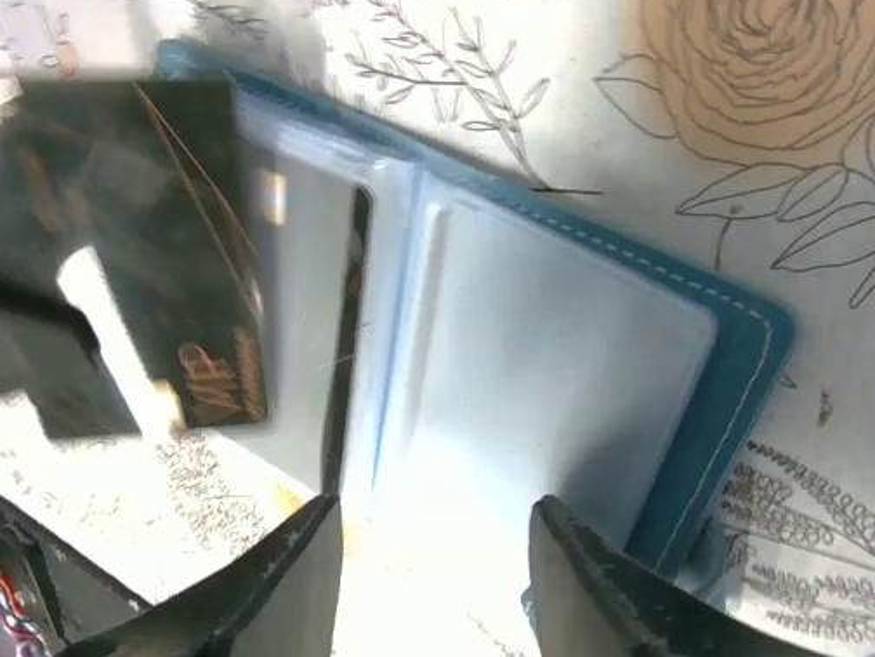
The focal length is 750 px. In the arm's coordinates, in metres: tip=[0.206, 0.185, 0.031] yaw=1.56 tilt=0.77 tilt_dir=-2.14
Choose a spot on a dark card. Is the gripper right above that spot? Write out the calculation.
Dark card: pixel (106, 165)
Where the gripper would land: (487, 470)
Gap right in the image: about -0.065 m
Gap up in the image: about 0.062 m
Image right, in the arm's axes = (cos(yaw), sin(yaw)) = (cos(1.56), sin(1.56)) = (0.011, 1.000)
Image up, in the arm's axes = (-sin(yaw), cos(yaw)) = (-1.000, 0.011)
Move = gap right * image right + gap up * image up = -0.065 * (0.011, 1.000) + 0.062 * (-1.000, 0.011) = (-0.063, -0.064) m
Goal = tip + move = (0.206, 0.185) + (-0.063, -0.064) = (0.143, 0.121) m
Distance to move = sqrt((-0.063)^2 + (-0.064)^2) = 0.090 m
Lined up (within 0.02 m)? 0.090 >= 0.02, so no
